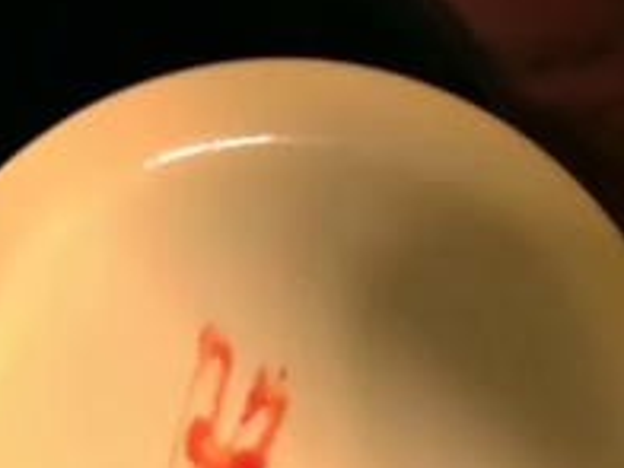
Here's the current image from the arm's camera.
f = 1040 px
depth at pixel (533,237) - 0.233 m
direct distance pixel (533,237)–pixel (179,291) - 0.082 m
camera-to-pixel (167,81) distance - 0.239 m
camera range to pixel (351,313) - 0.241 m
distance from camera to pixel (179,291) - 0.243 m
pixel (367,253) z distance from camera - 0.243 m
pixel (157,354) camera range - 0.240 m
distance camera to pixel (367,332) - 0.240 m
